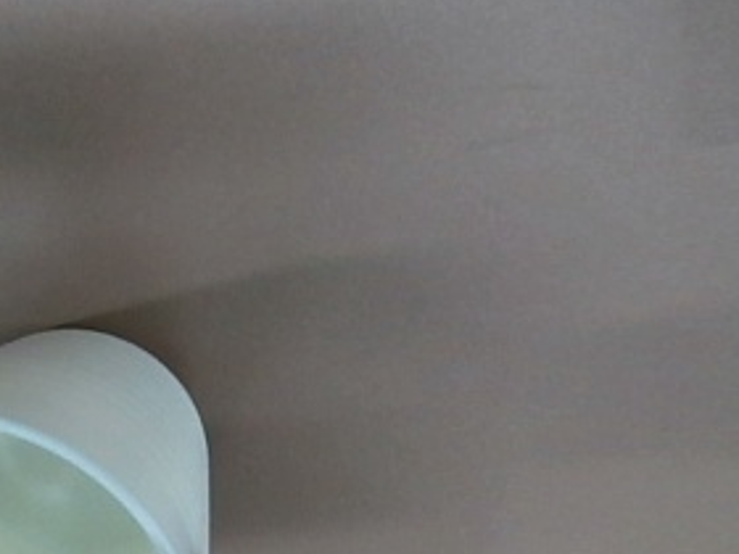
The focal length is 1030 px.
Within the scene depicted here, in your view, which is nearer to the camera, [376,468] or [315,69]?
[315,69]

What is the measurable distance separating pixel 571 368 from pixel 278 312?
0.212 ft

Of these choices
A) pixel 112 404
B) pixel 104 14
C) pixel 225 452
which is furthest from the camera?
pixel 225 452

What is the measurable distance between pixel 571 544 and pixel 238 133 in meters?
0.121

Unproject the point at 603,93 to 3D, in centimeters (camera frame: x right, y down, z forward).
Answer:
(4.6, -3.7, 20.8)

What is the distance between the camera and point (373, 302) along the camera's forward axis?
0.706ft

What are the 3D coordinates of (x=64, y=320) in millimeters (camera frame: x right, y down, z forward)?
(-63, 9, 207)

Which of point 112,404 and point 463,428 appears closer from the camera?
point 112,404

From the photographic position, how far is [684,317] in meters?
0.226

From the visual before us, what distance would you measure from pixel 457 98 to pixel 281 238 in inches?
1.77

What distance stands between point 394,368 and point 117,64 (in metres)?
0.085

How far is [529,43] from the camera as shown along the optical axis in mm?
203

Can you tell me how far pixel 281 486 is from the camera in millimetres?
225

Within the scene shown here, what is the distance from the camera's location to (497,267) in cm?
21.7

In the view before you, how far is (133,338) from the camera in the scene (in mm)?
210

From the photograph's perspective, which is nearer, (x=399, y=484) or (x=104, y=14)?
(x=104, y=14)

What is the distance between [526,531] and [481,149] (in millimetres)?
89

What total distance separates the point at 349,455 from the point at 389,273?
4.2cm

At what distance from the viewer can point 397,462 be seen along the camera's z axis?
0.227m

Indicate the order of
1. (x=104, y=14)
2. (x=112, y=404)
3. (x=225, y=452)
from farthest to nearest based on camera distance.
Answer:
(x=225, y=452) → (x=104, y=14) → (x=112, y=404)

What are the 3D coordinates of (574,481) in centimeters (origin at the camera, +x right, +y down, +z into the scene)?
(4.5, 4.5, 23.5)

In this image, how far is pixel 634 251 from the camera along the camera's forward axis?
22.0cm

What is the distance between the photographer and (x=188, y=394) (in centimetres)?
21.6
